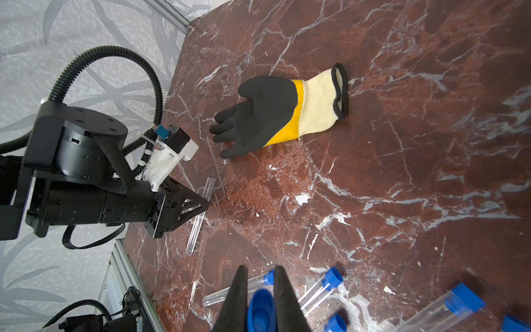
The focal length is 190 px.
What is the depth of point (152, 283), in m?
0.443
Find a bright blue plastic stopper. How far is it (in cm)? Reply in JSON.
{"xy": [268, 275], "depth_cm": 24.2}
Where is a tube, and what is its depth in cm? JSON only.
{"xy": [209, 186], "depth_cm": 36.6}
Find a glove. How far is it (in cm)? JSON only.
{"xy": [288, 108], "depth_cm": 26.7}
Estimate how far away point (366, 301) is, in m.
0.185
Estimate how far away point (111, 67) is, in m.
0.534
